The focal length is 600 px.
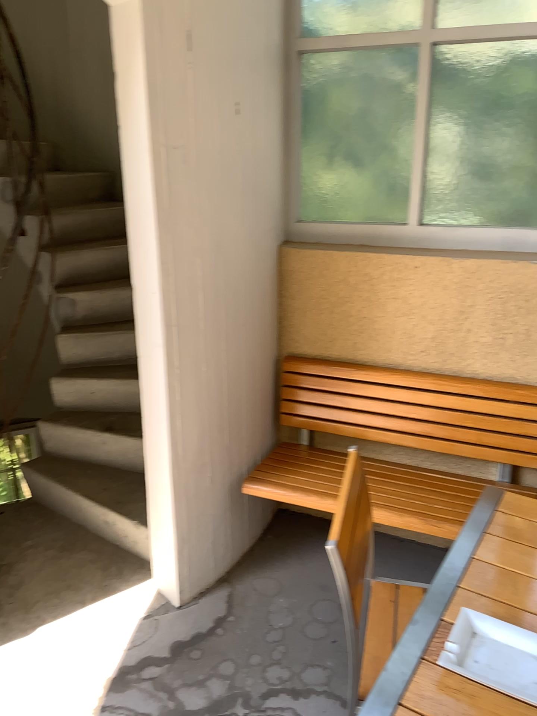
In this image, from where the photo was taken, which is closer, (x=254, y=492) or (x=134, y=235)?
(x=134, y=235)

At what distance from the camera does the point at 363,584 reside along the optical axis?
1637 mm

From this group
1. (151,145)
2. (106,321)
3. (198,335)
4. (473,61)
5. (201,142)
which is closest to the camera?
(151,145)

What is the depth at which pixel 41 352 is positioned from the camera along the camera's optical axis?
4441 millimetres

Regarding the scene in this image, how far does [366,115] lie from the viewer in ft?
7.70

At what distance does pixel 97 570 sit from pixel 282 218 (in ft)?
5.32

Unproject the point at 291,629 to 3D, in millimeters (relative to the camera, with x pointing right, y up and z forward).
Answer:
(83, -984, 2102)

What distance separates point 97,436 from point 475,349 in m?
1.73

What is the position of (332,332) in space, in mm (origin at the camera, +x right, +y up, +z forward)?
(273, 72, 2490)

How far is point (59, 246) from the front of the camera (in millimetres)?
3381

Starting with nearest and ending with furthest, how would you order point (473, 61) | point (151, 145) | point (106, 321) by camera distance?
point (151, 145) < point (473, 61) < point (106, 321)

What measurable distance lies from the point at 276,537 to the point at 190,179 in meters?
1.57

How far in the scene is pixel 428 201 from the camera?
236cm

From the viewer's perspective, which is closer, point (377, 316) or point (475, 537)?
point (475, 537)

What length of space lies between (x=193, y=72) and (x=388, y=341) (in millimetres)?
1239

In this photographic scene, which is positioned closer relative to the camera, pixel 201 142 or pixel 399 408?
pixel 201 142

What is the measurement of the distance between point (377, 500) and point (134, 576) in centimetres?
102

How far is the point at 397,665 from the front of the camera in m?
1.09

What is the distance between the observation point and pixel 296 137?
7.94 feet

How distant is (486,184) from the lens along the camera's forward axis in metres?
2.27

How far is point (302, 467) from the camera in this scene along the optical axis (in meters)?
2.39

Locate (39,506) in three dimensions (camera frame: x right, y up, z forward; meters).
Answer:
(-1.11, -0.76, 2.90)

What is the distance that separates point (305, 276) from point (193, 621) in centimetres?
137
